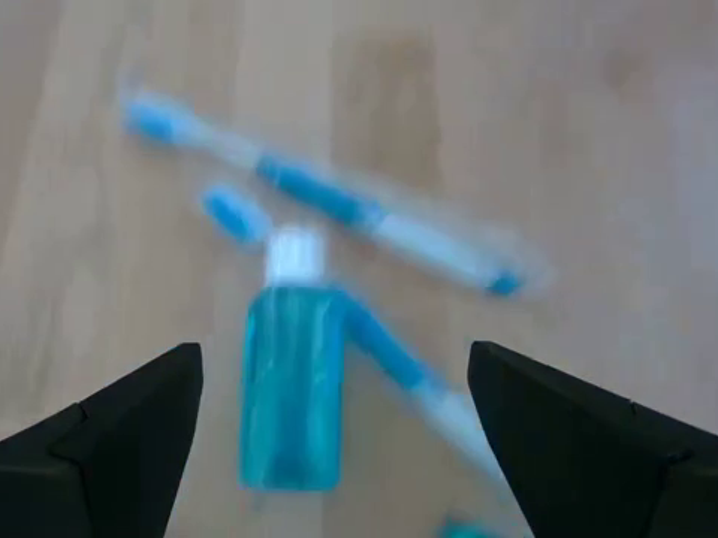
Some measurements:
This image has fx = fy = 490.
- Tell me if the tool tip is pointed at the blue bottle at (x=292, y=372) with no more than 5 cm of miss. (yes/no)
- yes
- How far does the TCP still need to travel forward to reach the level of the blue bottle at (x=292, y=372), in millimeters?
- 49 mm
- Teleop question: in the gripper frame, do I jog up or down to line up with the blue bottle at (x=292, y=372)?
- down
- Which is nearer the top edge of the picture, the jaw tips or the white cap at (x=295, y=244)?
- the white cap at (x=295, y=244)
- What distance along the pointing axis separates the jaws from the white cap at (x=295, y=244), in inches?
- 3.6 in
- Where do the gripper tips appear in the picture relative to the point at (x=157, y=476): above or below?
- above
